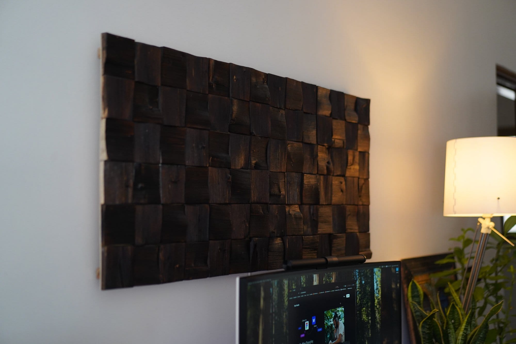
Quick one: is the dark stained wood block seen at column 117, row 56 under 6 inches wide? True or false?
True
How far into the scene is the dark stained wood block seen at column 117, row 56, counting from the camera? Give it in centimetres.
143.4
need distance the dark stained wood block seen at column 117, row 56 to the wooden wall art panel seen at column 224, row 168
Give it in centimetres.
39.5
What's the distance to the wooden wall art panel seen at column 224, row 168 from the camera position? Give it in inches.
63.4
